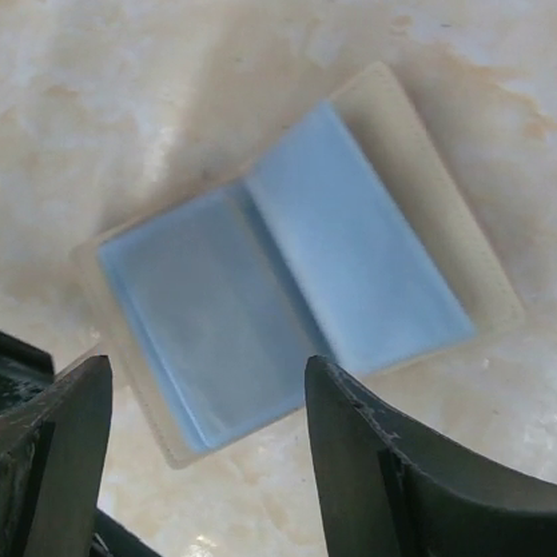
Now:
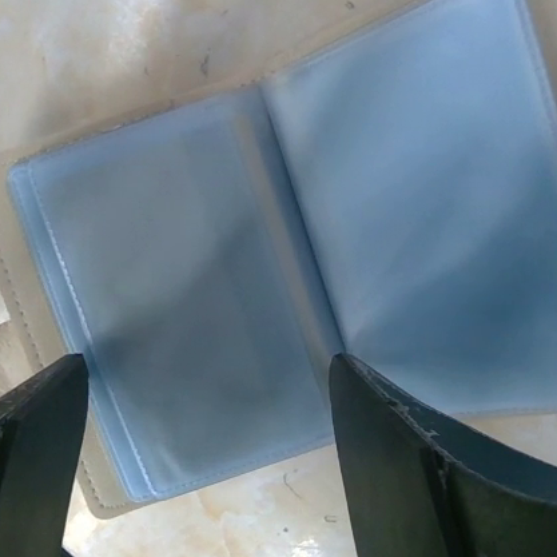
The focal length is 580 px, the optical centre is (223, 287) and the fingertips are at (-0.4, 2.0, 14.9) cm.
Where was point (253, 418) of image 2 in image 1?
[265, 381]
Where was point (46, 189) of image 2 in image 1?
[120, 254]
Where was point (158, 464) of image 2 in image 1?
[208, 424]
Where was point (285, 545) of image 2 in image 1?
[305, 493]
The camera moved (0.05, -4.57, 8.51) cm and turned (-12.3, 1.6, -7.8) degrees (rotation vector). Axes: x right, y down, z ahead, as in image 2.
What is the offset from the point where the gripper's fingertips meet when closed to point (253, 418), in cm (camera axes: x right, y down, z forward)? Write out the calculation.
In image 1: (265, 381)
Lens distortion: small
With the camera's turn undone = (265, 381) rotated by (12.3, -1.6, 7.8) degrees = (244, 260)
Disparity in y = 260 - 418 = -158 px
Pixels from centre = 260 - 287 = -27 px
Depth = (focal length * move down - pixels from centre * move ahead) / disparity = (580 * (-4.57) - (-27) * 8.51) / (-158) = (-2650.6 - (-229.77)) / (-158) = -2420.83 / (-158) = 15.3 cm
Right of the camera = (x - centre x) * depth / focal length = (253 - 223) * 15.3 / 580 = 0.8 cm
Down from the camera = (y - centre y) * depth / focal length = (418 - 287) * 15.3 / 580 = 3.5 cm
From the fingertips = (right, down, depth) - fingertips = (0.8, 3.5, 15.3) - (-0.4, 2.0, 14.9) = (1.2, 1.5, 0.4) cm
Between the fingers? maybe
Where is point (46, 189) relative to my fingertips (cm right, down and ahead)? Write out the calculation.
In image 1: (120, 254)
Lens distortion: small
With the camera's turn undone = (120, 254) rotated by (12.3, -1.6, 7.8) degrees = (113, 110)
Disparity in y = 110 - 189 = -79 px
Pixels from centre = 110 - 287 = -177 px
Depth = (focal length * move down - pixels from centre * move ahead) / disparity = (580 * (-4.57) - (-177) * 8.51) / (-79) = (-2650.6 - (-1506.27)) / (-79) = -1144.33 / (-79) = 14.5 cm
Right of the camera = (x - centre x) * depth / focal length = (46 - 223) * 14.5 / 580 = -4.4 cm
Down from the camera = (y - centre y) * depth / focal length = (189 - 287) * 14.5 / 580 = -2.5 cm
From the fingertips = (right, down, depth) - fingertips = (-4.4, -2.5, 14.5) - (-0.4, 2.0, 14.9) = (-4.0, -4.5, -0.4) cm
Between the fingers? no
